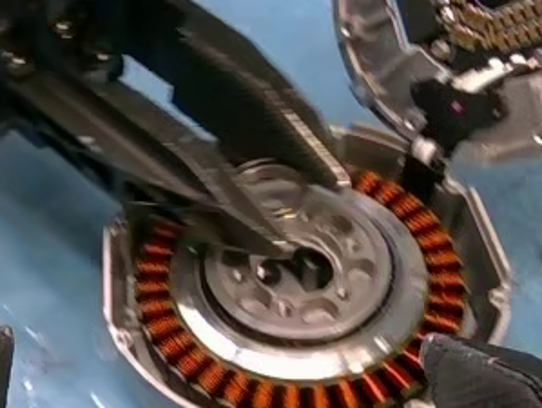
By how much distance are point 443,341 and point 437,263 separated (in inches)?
2.74

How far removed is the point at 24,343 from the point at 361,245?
0.094 m

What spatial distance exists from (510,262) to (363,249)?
2.32 inches

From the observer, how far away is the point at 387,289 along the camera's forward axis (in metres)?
0.165

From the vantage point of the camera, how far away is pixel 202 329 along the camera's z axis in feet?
0.519

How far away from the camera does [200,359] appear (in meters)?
0.153

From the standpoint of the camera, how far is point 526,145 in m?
0.174

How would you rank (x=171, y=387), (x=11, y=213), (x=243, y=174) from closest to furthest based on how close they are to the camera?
1. (x=171, y=387)
2. (x=243, y=174)
3. (x=11, y=213)

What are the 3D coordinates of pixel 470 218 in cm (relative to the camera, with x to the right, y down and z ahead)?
(4.6, 0.4, 17.9)

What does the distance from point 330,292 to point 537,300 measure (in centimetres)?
6.8

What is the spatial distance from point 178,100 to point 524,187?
0.108 metres

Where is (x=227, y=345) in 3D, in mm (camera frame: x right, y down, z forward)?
(-9, 31, 156)

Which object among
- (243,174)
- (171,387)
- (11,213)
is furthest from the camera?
(11,213)

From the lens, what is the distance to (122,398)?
0.179 metres

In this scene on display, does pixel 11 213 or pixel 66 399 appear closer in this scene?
pixel 66 399

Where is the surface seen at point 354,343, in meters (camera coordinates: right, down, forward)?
(0.018, 0.030, 0.158)

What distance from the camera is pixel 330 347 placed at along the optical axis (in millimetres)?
157

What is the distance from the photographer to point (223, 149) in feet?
0.614

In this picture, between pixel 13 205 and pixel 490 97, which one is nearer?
pixel 490 97

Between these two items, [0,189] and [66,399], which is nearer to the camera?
[66,399]

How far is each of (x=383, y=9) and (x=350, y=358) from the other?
0.298 ft

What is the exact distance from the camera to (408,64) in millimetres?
191

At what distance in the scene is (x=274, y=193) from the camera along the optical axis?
17.8cm
